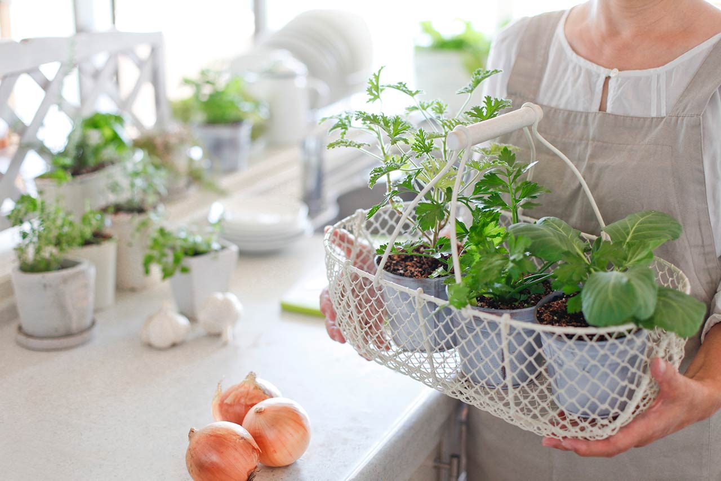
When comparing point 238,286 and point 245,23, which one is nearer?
point 238,286

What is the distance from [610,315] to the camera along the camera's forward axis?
21.7 inches

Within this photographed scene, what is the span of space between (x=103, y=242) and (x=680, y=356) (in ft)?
3.02

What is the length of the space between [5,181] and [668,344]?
1.12 m

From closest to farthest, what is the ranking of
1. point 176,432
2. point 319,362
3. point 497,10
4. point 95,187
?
point 176,432 < point 319,362 < point 95,187 < point 497,10

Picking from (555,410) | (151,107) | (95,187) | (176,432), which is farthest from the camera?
(151,107)

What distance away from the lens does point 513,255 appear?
2.01 ft

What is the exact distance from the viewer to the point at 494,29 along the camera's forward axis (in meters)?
3.15

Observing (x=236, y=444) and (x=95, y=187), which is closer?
(x=236, y=444)

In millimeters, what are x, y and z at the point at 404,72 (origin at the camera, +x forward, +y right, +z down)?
(2938, 181, -697)

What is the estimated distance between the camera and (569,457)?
945 mm

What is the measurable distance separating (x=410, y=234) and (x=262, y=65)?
1.35 meters

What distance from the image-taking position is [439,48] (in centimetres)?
228

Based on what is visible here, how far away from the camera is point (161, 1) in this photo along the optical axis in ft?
7.38

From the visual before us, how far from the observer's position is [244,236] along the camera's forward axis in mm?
1490

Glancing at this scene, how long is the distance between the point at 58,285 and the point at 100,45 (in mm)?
657

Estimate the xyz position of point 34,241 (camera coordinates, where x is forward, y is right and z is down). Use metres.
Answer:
(1.06, -0.49, 0.00)

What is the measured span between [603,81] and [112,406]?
763 mm

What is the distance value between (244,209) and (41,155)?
0.44m

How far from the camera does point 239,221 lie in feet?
4.94

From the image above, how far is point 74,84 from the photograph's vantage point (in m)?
1.66

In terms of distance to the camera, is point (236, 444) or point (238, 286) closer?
point (236, 444)

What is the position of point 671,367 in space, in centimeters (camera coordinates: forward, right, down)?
(62, 27, 11)
